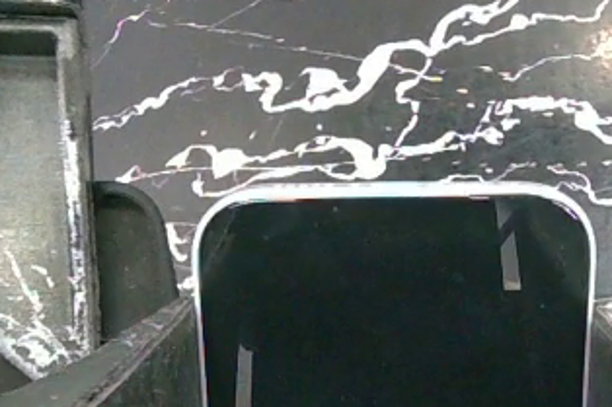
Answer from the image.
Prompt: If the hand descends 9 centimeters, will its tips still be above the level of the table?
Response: yep

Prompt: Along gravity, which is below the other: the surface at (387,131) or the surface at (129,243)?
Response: the surface at (387,131)

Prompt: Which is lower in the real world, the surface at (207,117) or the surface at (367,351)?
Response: the surface at (207,117)

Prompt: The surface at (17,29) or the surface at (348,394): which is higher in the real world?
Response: the surface at (17,29)

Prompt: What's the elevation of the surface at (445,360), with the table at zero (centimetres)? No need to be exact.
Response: 17 centimeters

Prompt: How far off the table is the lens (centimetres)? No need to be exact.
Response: 31 centimeters

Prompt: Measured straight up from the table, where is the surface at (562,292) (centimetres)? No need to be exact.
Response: 17 centimeters

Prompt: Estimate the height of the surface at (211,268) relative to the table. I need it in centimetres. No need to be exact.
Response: 19 centimeters

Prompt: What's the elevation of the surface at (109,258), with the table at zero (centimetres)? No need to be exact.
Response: 17 centimeters

